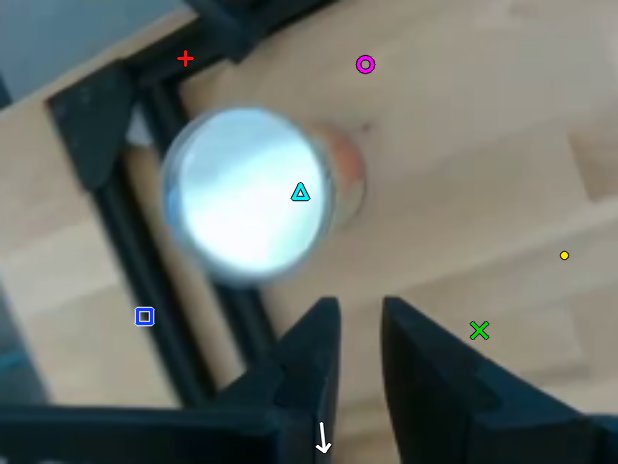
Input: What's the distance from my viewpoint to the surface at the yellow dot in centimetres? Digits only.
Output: 24.2
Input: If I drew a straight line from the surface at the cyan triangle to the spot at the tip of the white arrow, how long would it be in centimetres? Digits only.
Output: 11.7
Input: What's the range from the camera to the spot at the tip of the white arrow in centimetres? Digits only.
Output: 6.6
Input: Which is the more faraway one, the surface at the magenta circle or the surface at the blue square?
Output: surface at the blue square
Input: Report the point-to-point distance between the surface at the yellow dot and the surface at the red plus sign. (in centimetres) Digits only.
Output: 22.8
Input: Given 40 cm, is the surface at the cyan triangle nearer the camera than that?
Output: yes
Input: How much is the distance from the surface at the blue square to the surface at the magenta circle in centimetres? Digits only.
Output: 19.9
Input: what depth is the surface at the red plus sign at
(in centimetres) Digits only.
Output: 25.7
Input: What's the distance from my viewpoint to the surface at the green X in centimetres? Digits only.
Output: 26.1
